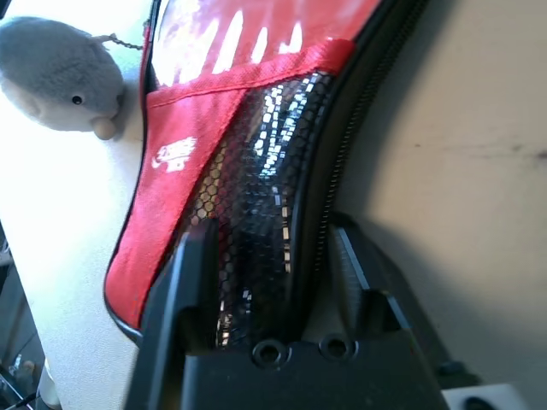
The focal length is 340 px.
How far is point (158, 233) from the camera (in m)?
0.146
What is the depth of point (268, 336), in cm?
10.9
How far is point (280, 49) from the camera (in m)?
0.126
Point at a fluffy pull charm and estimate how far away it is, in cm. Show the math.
Position in the image: (60, 74)
Opposite edges: (48, 126), (68, 25)
Size in pixels = √((68 - 48)² + (126 - 25)²) = 103 px
Physical size ≈ 5.9 cm
Distance from the camera = focal length · physical size / size in pixels = 340 · 5.9 / 103 = 19.5 cm
